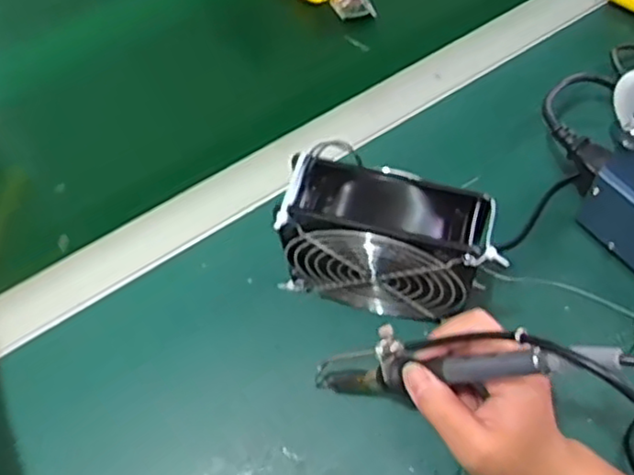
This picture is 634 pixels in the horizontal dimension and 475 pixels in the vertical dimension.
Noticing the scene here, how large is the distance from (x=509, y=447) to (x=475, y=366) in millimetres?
46

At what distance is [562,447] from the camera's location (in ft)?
1.200

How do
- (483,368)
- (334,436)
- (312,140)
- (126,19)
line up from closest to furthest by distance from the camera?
1. (483,368)
2. (334,436)
3. (312,140)
4. (126,19)

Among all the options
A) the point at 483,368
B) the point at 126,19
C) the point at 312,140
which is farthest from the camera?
the point at 126,19

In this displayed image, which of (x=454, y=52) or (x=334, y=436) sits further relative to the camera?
(x=454, y=52)

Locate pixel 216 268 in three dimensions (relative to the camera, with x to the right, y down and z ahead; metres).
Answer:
(-0.072, 0.022, 0.502)

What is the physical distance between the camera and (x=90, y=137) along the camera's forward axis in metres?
1.314

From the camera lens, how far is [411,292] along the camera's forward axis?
1.386ft

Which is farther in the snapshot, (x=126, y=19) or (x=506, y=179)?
(x=126, y=19)

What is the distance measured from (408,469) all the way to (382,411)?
0.039 metres

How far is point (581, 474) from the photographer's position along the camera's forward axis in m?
0.365

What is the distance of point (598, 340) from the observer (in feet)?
1.476

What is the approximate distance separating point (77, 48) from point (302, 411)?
976mm

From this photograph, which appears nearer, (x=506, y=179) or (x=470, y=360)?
(x=470, y=360)

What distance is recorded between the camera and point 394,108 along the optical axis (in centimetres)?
55.8

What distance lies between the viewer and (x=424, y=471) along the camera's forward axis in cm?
42.3

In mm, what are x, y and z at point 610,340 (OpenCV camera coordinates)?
(203, 72, 449)

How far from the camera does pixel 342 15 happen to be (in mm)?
595

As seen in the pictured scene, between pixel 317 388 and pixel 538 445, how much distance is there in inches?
6.15

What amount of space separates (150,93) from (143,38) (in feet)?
0.311

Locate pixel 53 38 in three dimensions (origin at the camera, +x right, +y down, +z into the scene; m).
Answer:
(-0.450, -0.344, 1.217)

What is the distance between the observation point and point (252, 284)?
0.493m

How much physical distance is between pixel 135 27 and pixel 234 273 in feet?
2.605
